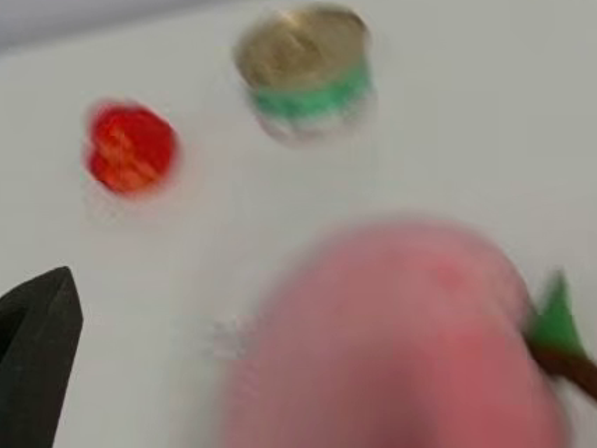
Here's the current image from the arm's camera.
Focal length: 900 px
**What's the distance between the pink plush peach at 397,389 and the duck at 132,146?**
25.0 cm

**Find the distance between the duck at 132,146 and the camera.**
44.1 cm

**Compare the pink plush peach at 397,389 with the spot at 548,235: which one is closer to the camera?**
The pink plush peach at 397,389

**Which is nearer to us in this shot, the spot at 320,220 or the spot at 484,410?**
The spot at 484,410

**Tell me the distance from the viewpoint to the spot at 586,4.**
48.5 cm

